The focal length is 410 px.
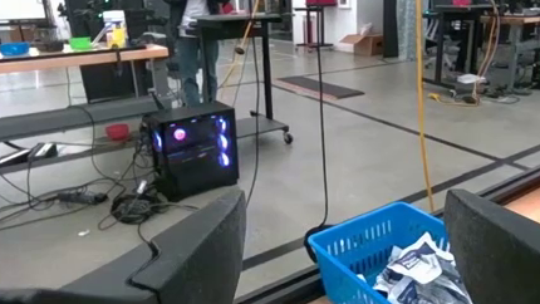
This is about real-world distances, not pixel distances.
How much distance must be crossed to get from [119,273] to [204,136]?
6.419 ft

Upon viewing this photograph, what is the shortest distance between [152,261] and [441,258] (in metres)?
0.29

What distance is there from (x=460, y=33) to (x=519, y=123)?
124.1 centimetres

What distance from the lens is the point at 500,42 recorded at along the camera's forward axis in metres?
3.25

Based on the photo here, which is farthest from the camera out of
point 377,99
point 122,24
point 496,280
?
point 377,99

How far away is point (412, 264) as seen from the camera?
1.017 ft

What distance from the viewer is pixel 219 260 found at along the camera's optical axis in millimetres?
85

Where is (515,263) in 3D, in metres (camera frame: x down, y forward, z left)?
(0.021, 0.072, -0.046)

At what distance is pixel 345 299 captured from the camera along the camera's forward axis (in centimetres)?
30.6

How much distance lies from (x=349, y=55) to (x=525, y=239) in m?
5.20

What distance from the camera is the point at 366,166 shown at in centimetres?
210.9

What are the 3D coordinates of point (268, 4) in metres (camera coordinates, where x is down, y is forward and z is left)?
(-0.903, 2.454, 0.008)

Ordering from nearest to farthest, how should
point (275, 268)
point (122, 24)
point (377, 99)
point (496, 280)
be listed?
point (496, 280), point (275, 268), point (122, 24), point (377, 99)

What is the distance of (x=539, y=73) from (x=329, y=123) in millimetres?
2037

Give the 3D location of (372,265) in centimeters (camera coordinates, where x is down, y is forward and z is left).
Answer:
(10.2, 36.3, -9.3)

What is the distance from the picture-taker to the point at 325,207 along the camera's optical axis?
5.831 feet

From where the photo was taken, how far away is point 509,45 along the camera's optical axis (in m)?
3.16

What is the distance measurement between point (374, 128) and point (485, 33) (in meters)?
1.63

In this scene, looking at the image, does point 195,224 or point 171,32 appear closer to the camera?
point 195,224

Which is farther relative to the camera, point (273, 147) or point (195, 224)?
point (273, 147)

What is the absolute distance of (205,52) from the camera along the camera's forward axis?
7.853ft

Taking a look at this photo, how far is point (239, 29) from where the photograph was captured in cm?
227.4

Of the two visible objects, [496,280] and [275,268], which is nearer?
[496,280]
